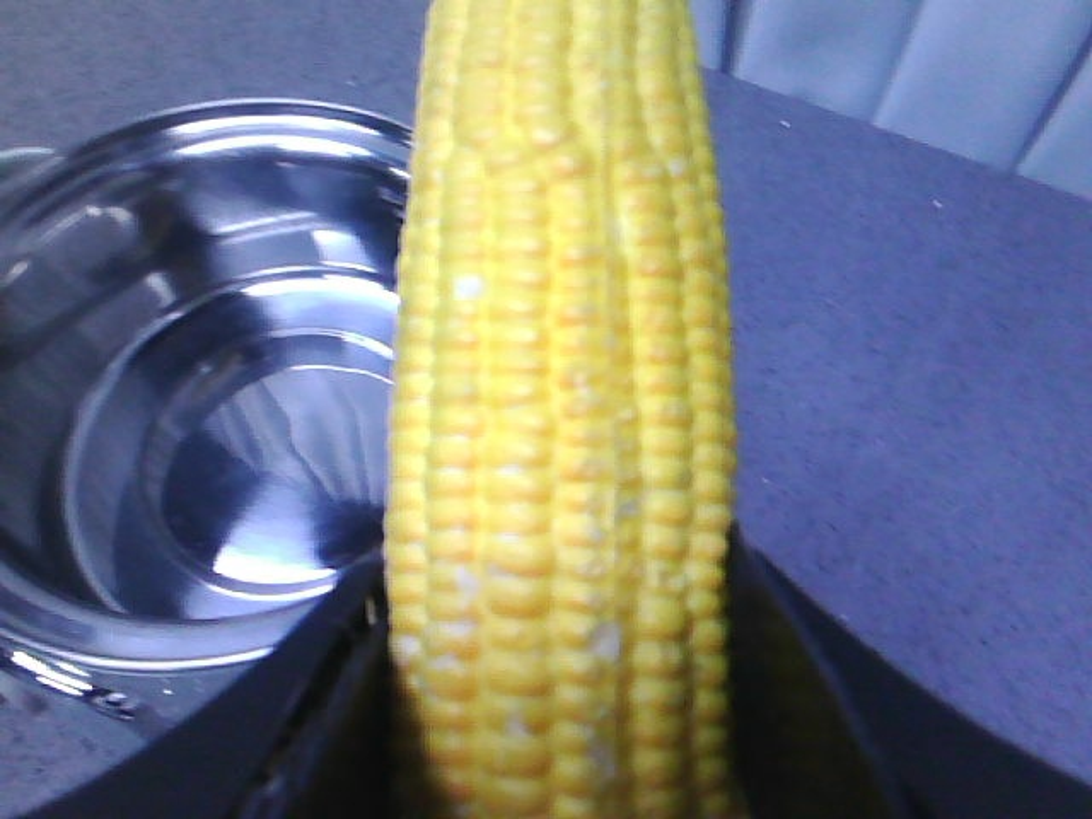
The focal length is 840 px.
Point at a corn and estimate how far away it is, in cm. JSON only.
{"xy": [563, 434], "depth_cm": 8.9}
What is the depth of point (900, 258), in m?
0.509
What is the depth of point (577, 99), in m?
0.100
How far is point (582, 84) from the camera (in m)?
0.101
